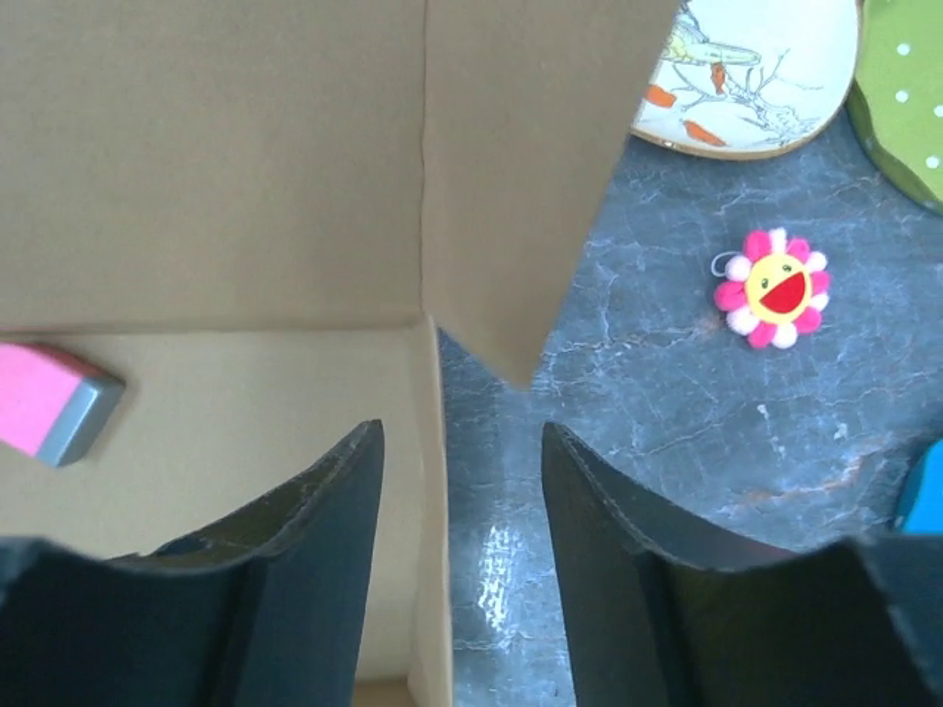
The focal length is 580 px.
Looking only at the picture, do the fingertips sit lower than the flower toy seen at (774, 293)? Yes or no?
yes
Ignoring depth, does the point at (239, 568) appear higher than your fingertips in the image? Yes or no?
no
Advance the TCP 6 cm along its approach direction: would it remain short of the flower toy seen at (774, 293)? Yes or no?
yes
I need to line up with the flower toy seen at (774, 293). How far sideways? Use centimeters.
17.3 cm right
